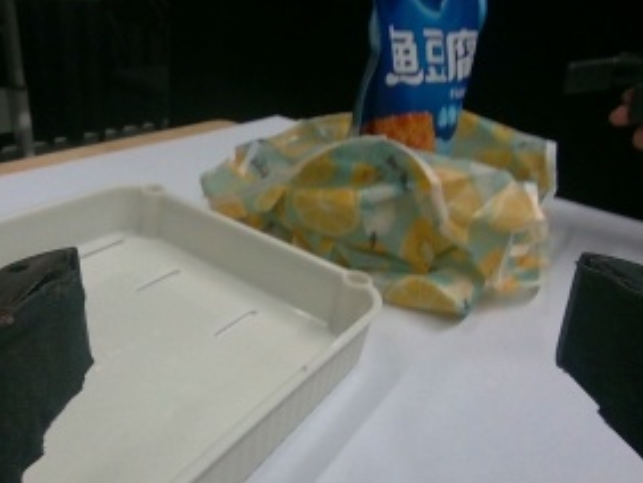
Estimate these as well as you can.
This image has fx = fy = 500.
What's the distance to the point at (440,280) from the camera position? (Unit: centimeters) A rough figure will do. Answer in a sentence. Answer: Relative to the camera, the point at (440,280) sits at a depth of 32 cm.
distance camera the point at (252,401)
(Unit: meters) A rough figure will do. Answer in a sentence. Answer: Seen from the camera, the point at (252,401) lies at a depth of 0.23 m.
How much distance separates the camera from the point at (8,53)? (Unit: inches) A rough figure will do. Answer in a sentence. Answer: The point at (8,53) appears at a camera distance of 59 in.
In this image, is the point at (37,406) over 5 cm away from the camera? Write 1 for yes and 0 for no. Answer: 1
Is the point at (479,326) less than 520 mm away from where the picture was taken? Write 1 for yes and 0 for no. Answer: 1
